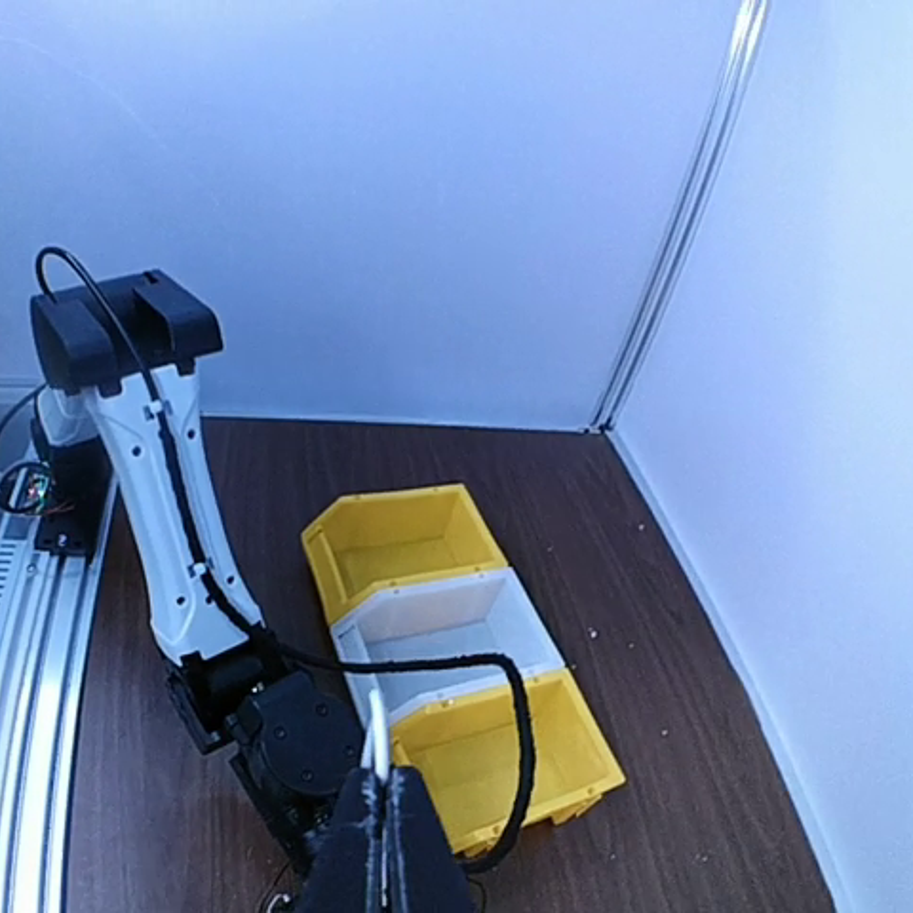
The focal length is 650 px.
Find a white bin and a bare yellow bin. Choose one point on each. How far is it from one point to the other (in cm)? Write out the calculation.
White bin: pixel (480, 613), depth ≈ 64.1 cm
Bare yellow bin: pixel (383, 541), depth ≈ 70.8 cm
Difference in the image plane ≈ 11.9 cm
Depth difference = 70.8 − 64.1 = 6.7 cm
Distance = √(difference in the image plane² + depth difference²) = √(11.9² + 6.7²) = 13.7 cm
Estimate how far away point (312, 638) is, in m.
0.614
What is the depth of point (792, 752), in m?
0.560
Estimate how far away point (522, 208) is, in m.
0.773
